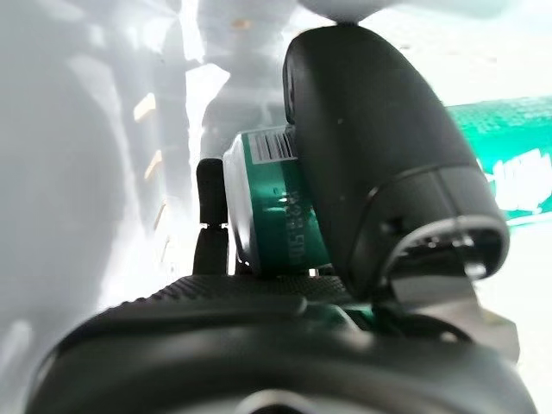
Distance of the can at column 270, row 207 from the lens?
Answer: about 8.0cm
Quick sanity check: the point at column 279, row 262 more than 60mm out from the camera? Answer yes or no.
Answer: yes
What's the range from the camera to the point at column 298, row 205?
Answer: about 7.9cm
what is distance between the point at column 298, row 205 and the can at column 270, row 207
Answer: about 0.9cm
